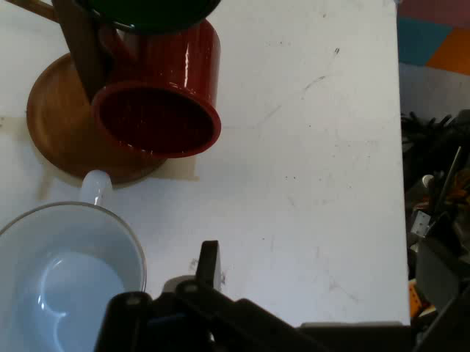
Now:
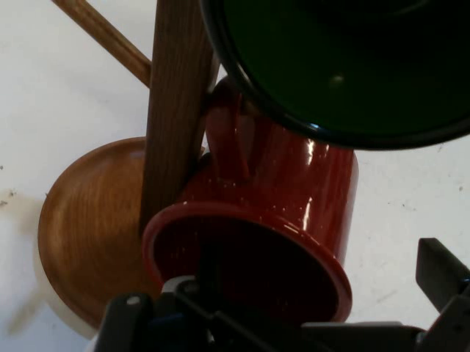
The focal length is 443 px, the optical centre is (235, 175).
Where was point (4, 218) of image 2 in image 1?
[4, 135]
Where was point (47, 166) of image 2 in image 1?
[16, 92]
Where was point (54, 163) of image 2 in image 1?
[20, 89]
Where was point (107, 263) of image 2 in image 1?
[83, 143]
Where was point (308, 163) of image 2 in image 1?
[173, 41]
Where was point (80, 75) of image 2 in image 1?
[10, 15]
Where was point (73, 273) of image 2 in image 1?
[63, 154]
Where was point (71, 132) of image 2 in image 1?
[22, 62]
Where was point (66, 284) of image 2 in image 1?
[62, 162]
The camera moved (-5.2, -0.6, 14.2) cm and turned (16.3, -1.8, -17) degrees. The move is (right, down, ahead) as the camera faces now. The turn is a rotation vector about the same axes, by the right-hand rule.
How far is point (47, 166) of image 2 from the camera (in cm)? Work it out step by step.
Match in image 1: (16, 92)
Lens distortion: small
Without the rotation = (16, 92) rotated by (-16.3, 1.8, 17) degrees = (53, 162)
Shift in x = 53 - 47 = 6 px, too small to triangulate
Depth ≈ 32.2 cm
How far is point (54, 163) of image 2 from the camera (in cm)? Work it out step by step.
Match in image 1: (20, 89)
Lens distortion: small
Without the rotation = (20, 89) rotated by (-16.3, 1.8, 17) degrees = (58, 160)
Shift in x = 58 - 54 = 4 px, too small to triangulate
Depth ≈ 32.4 cm
